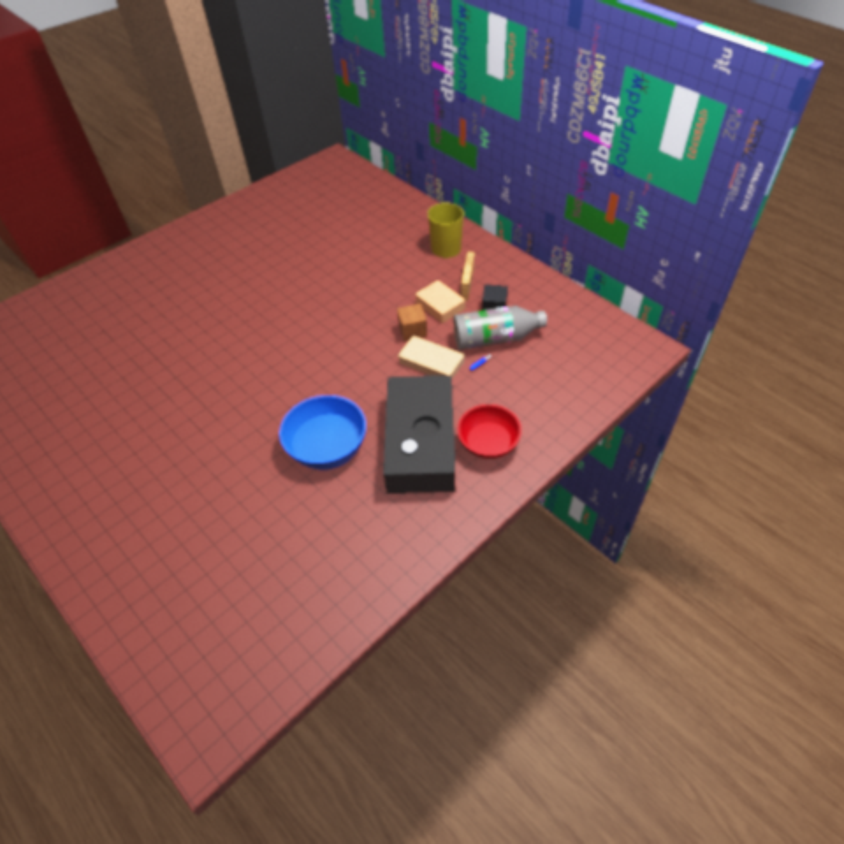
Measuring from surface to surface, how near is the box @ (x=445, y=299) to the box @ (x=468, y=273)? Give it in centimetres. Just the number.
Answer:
1.3
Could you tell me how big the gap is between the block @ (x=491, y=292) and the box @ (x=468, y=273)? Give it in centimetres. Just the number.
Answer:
2.9
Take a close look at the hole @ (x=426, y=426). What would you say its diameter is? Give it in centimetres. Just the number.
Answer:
4.2
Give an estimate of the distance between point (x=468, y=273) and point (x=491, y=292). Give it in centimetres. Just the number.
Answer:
7.0
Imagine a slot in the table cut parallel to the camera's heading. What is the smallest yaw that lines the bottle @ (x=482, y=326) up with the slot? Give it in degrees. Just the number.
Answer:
83
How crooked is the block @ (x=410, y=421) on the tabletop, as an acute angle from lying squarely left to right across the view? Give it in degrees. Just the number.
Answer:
90
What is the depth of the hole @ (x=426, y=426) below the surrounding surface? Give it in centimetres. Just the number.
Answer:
1.0
